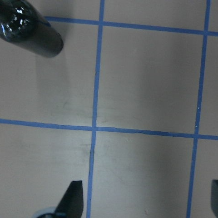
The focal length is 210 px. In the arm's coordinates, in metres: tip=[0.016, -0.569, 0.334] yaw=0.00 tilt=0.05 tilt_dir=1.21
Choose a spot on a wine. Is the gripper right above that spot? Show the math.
Wine: at (25, 27)
Where the gripper would land: (132, 126)
Error right in the image ≈ -0.163 m
Error up in the image ≈ 0.175 m
Image right, in the arm's axes = (cos(yaw), sin(yaw)) = (cos(0.00), sin(0.00)) = (1.000, 0.000)
Image up, in the arm's axes = (-sin(yaw), cos(yaw)) = (0.000, 1.000)
Move = error right * image right + error up * image up = -0.163 * (1.000, 0.000) + 0.175 * (0.000, 1.000) = (-0.163, 0.175) m
Target = tip + move = (0.016, -0.569) + (-0.163, 0.175) = (-0.147, -0.394) m
Length of the move = sqrt((-0.163)^2 + 0.175^2) = 0.239 m
Lined up (within 0.02 m)? 0.239 >= 0.02, so no
